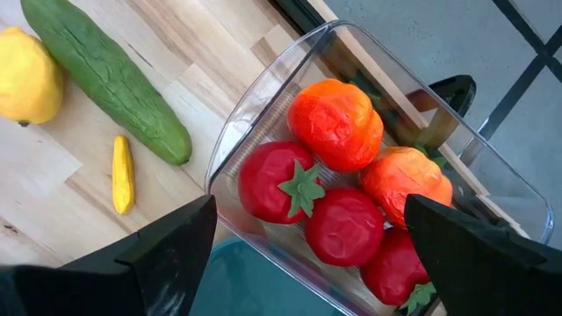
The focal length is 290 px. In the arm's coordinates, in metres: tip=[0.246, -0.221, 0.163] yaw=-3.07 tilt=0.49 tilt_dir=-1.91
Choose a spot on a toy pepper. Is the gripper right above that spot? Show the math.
Toy pepper: pixel (335, 119)
Where the gripper would land: (269, 197)
Error right in the image: about 0.045 m
Error up in the image: about 0.057 m
Image right, in the arm's axes = (cos(yaw), sin(yaw)) = (cos(-3.07), sin(-3.07)) = (-0.997, -0.072)
Image up, in the arm's axes = (-sin(yaw), cos(yaw)) = (0.072, -0.997)
Move = error right * image right + error up * image up = 0.045 * (-0.997, -0.072) + 0.057 * (0.072, -0.997) = (-0.041, -0.060) m
Target = tip + move = (0.246, -0.221) + (-0.041, -0.060) = (0.205, -0.281) m
Distance to move = sqrt((-0.041)^2 + (-0.060)^2) = 0.073 m
Lined up (within 0.02 m)? 0.073 >= 0.02, so no
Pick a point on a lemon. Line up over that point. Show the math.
Lemon: pixel (30, 70)
Where the gripper would land: (269, 197)
Error right in the image: about -0.170 m
Error up in the image: about 0.088 m
Image right, in the arm's axes = (cos(yaw), sin(yaw)) = (cos(-3.07), sin(-3.07)) = (-0.997, -0.072)
Image up, in the arm's axes = (-sin(yaw), cos(yaw)) = (0.072, -0.997)
Move = error right * image right + error up * image up = -0.170 * (-0.997, -0.072) + 0.088 * (0.072, -0.997) = (0.176, -0.075) m
Target = tip + move = (0.246, -0.221) + (0.176, -0.075) = (0.422, -0.296) m
Distance to move = sqrt(0.176^2 + (-0.075)^2) = 0.191 m
Lined up already (within 0.02 m)? 0.191 >= 0.02, so no
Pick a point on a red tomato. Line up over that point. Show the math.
Red tomato: pixel (346, 222)
Where the gripper would land: (269, 197)
Error right in the image: about 0.063 m
Error up in the image: about -0.021 m
Image right, in the arm's axes = (cos(yaw), sin(yaw)) = (cos(-3.07), sin(-3.07)) = (-0.997, -0.072)
Image up, in the arm's axes = (-sin(yaw), cos(yaw)) = (0.072, -0.997)
Move = error right * image right + error up * image up = 0.063 * (-0.997, -0.072) + (-0.021) * (0.072, -0.997) = (-0.064, 0.016) m
Target = tip + move = (0.246, -0.221) + (-0.064, 0.016) = (0.182, -0.205) m
Distance to move = sqrt((-0.064)^2 + 0.016^2) = 0.066 m
Lined up already (within 0.02 m)? 0.066 >= 0.02, so no
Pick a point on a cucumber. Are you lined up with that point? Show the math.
Cucumber: pixel (89, 53)
Where the gripper would land: (269, 197)
Error right in the image: about -0.135 m
Error up in the image: about 0.106 m
Image right, in the arm's axes = (cos(yaw), sin(yaw)) = (cos(-3.07), sin(-3.07)) = (-0.997, -0.072)
Image up, in the arm's axes = (-sin(yaw), cos(yaw)) = (0.072, -0.997)
Move = error right * image right + error up * image up = -0.135 * (-0.997, -0.072) + 0.106 * (0.072, -0.997) = (0.142, -0.096) m
Target = tip + move = (0.246, -0.221) + (0.142, -0.096) = (0.388, -0.317) m
Distance to move = sqrt(0.142^2 + (-0.096)^2) = 0.171 m
Lined up (within 0.02 m)? 0.171 >= 0.02, so no
